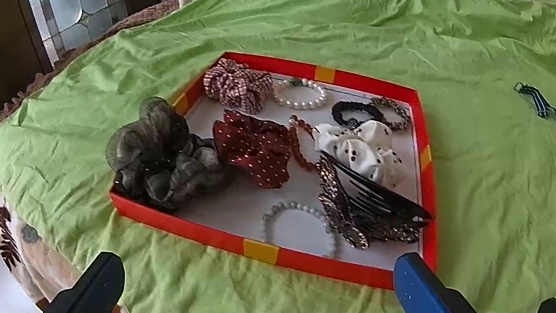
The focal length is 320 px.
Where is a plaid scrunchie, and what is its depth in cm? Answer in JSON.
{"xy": [243, 87], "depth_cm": 33.5}
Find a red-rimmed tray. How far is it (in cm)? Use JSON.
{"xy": [370, 273], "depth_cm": 20.4}
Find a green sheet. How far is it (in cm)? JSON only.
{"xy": [428, 3], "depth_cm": 55.4}
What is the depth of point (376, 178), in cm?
23.6
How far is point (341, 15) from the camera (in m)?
0.567
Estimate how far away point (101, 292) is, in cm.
8.7
